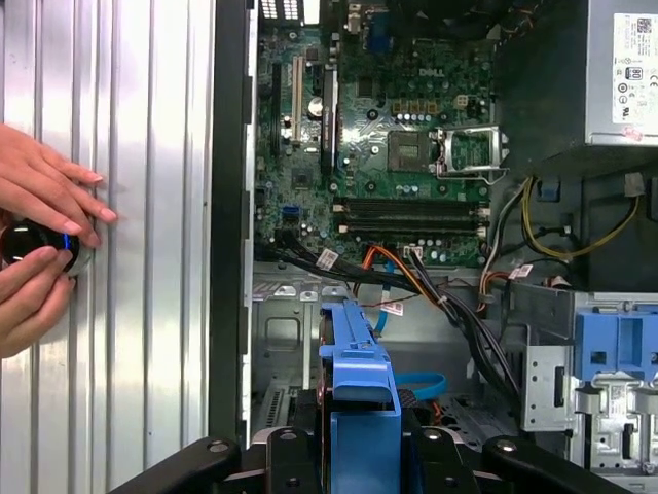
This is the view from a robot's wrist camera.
The spot at (x=214, y=330) and the spot at (x=302, y=318) differ in depth, and the closer of them is the spot at (x=214, y=330).
Behind the spot at (x=462, y=18), at a greater camera distance, sits the spot at (x=176, y=389), by 94 mm.
The distance between the camera and the spot at (x=283, y=50) comes out to 421 mm.
The camera is separated from the spot at (x=342, y=241) by 423 mm.
Seen from the camera, the spot at (x=84, y=22) lies at a depth of 432 mm.
